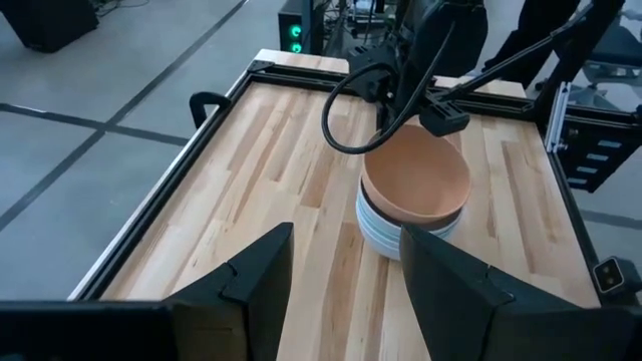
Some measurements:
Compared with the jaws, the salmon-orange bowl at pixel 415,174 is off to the right.
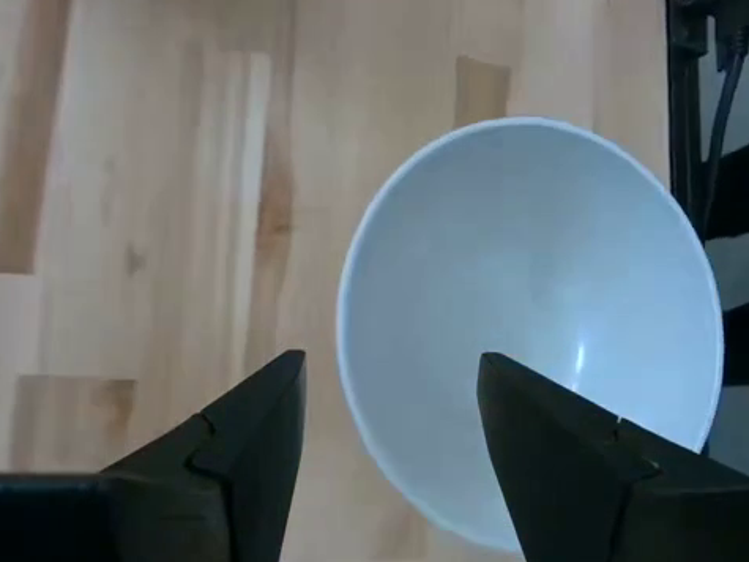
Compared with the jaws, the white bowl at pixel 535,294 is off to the right.
